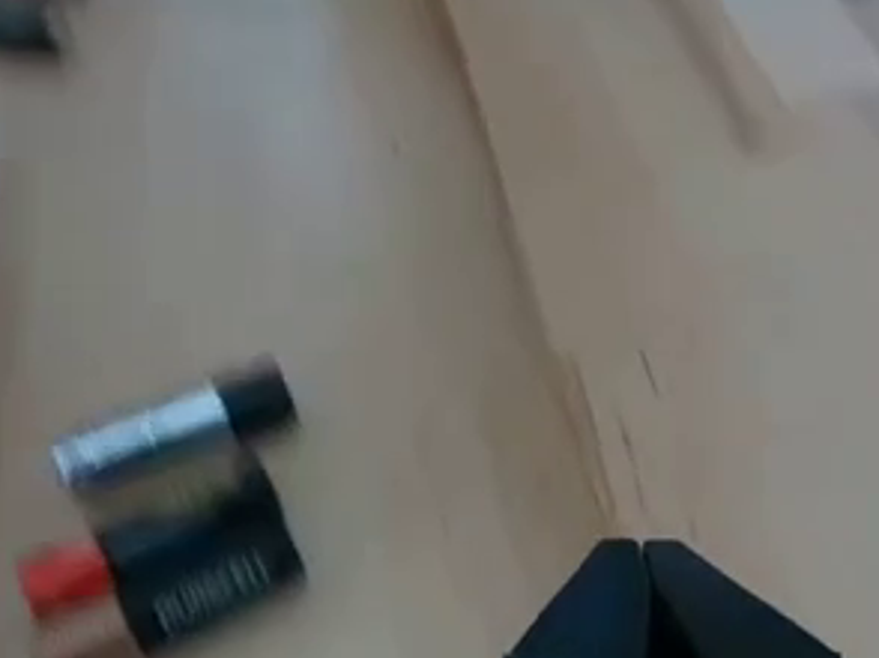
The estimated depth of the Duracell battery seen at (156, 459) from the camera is 20.1 centimetres.
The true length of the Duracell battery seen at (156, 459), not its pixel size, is 4.8 centimetres.
